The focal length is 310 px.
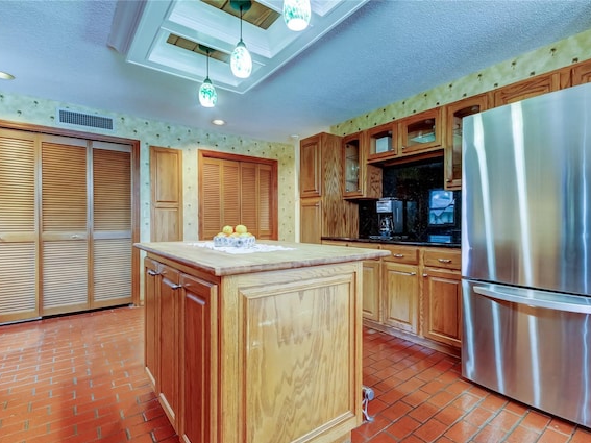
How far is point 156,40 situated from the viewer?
203 centimetres

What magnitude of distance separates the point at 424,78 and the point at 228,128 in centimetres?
266

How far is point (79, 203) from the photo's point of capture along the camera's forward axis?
358 centimetres

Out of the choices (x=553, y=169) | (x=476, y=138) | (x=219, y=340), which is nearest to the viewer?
(x=219, y=340)

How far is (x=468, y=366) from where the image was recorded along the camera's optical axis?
2.04 metres

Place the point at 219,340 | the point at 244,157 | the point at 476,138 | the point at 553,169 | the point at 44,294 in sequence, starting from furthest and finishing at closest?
1. the point at 244,157
2. the point at 44,294
3. the point at 476,138
4. the point at 553,169
5. the point at 219,340

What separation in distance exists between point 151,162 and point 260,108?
159 centimetres

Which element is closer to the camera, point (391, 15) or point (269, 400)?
point (269, 400)

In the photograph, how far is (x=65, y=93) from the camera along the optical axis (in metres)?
3.18

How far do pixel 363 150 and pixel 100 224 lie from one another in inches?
126

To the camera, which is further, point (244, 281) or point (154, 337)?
point (154, 337)

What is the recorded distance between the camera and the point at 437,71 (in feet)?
8.59

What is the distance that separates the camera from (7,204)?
322 centimetres

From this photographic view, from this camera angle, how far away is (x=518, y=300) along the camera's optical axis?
174 cm

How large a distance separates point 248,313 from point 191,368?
381 millimetres

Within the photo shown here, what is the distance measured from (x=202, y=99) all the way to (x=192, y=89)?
3.47ft

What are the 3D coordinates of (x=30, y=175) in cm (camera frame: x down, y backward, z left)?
(-48, -333, 279)

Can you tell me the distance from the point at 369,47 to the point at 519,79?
123 cm

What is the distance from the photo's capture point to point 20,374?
7.24ft

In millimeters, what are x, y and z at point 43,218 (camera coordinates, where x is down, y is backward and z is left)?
(-33, -3388, 2714)

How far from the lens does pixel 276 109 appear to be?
11.8 ft

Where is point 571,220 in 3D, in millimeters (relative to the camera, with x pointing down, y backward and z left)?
(-5, -1583, -1445)

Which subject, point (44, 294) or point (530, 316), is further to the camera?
point (44, 294)
